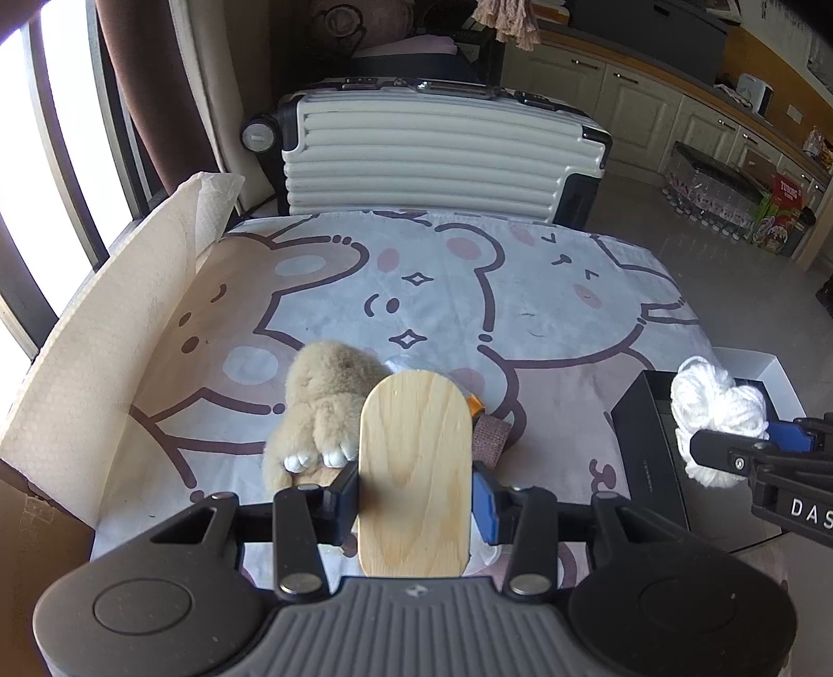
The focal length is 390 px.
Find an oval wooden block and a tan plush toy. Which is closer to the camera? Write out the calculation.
Oval wooden block: pixel (415, 440), depth: about 14.2 cm
Tan plush toy: pixel (331, 379), depth: about 27.7 cm
Comparison: 14.2 < 27.7
Closer: oval wooden block
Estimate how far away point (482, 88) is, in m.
0.451
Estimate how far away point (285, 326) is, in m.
0.409
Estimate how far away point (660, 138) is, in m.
1.075
